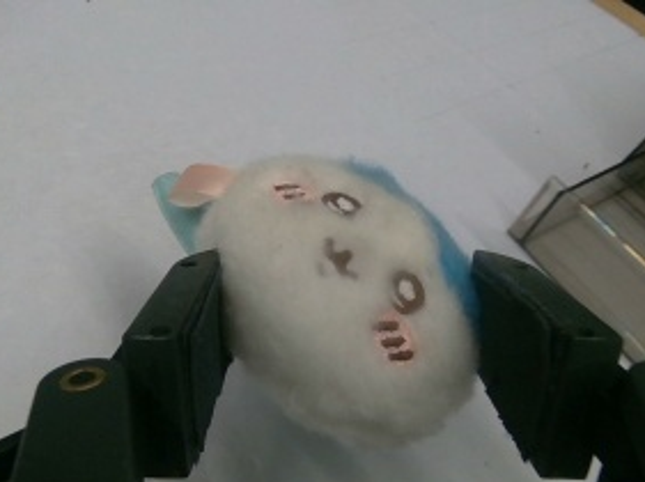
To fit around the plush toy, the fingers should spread 47 millimeters.
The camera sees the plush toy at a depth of 88 millimeters.
